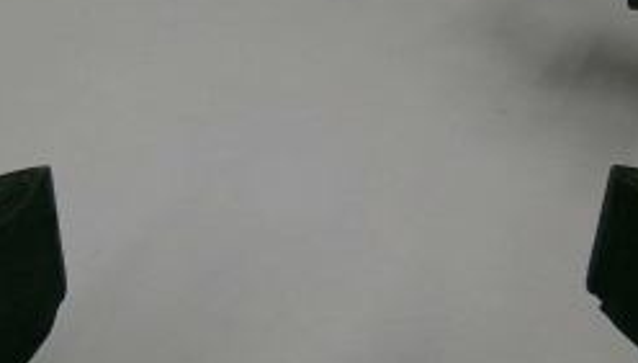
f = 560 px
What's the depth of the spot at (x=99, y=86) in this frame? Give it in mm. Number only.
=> 243
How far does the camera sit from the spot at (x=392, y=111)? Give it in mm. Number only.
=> 268
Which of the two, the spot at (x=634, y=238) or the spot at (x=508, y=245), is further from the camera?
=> spot at (x=508, y=245)
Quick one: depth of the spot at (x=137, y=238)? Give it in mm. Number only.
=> 185
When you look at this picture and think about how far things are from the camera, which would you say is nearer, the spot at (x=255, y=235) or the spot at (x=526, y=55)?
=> spot at (x=255, y=235)
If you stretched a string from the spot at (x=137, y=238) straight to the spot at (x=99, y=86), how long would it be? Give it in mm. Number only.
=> 92
